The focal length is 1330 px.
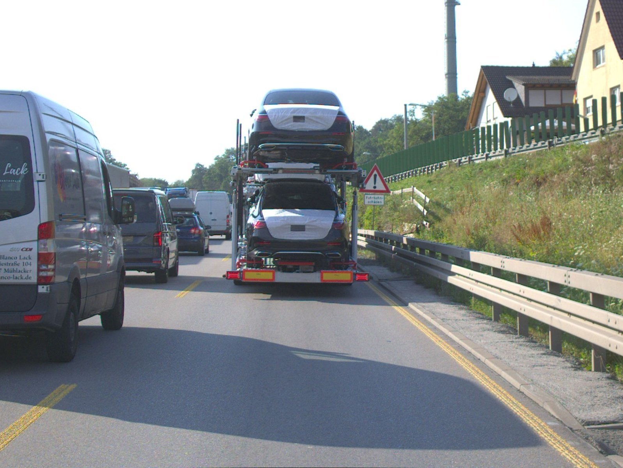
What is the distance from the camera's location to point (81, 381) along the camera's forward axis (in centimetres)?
1194

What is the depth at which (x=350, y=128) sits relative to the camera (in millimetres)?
22891

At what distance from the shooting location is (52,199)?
39.1ft

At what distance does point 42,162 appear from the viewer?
11.8 meters

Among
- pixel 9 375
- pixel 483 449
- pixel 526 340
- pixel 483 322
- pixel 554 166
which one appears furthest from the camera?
pixel 554 166

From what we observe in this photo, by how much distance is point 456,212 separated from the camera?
161ft

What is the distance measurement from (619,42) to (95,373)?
71531 millimetres

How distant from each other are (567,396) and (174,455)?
374 cm

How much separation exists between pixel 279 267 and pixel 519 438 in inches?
614

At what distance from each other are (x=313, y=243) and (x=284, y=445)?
52.2ft

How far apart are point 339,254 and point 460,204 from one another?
27.5 meters

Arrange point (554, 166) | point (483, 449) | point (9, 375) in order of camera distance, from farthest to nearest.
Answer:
point (554, 166) → point (9, 375) → point (483, 449)

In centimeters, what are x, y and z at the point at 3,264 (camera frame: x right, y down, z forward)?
(-268, 26, 1159)

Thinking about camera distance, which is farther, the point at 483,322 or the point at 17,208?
the point at 483,322

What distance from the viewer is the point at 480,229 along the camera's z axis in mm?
39424

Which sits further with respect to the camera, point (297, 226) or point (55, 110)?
point (297, 226)

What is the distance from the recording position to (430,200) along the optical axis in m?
54.2

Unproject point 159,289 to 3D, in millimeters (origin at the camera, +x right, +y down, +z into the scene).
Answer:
(-2951, 1068, 25914)

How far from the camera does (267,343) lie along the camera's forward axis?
606 inches

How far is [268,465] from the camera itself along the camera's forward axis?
8201mm

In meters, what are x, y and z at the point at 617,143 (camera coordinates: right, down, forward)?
(10.50, -3.07, 45.91)

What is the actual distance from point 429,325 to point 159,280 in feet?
33.1
